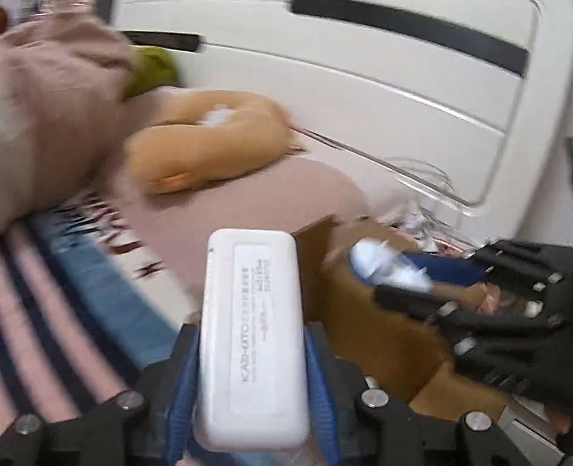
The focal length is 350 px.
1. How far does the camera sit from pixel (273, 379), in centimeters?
10.4
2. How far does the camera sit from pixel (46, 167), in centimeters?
48.1
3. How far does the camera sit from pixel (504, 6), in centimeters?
44.7
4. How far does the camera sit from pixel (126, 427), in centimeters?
6.5
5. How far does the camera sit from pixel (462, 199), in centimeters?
61.5
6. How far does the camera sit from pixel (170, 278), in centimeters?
47.0
